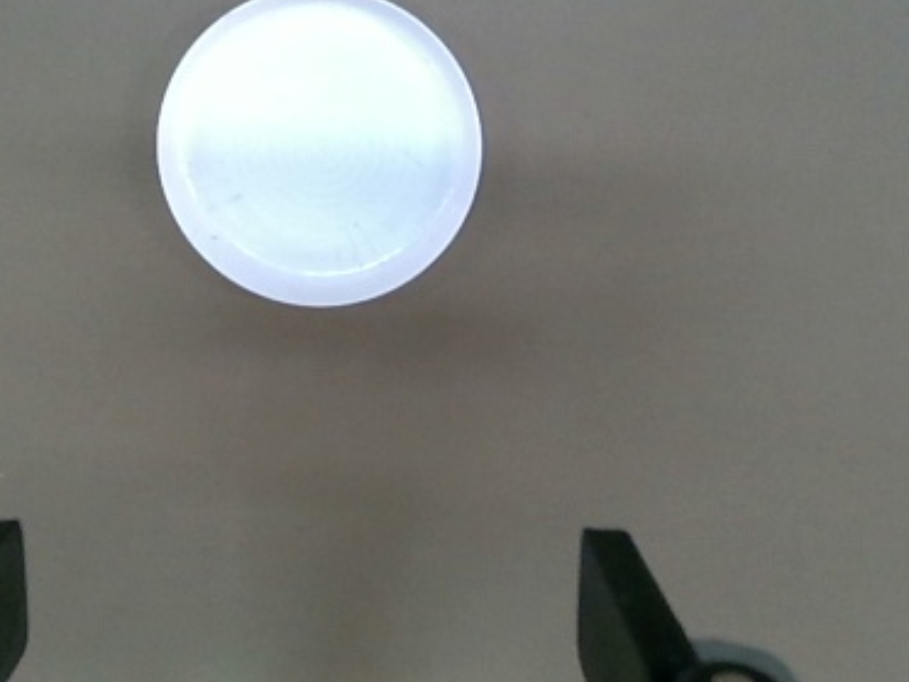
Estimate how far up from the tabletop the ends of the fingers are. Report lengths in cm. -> Around 40.4 cm
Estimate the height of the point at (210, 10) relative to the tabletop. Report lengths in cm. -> Around 0.0 cm
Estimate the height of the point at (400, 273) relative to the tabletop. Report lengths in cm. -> Around 1.6 cm
